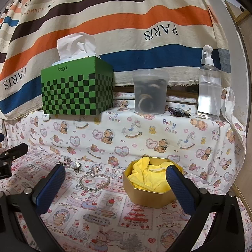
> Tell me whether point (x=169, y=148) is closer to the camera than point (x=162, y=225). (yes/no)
no
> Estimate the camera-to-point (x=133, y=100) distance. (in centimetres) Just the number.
36.1
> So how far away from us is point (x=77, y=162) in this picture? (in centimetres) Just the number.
29.2
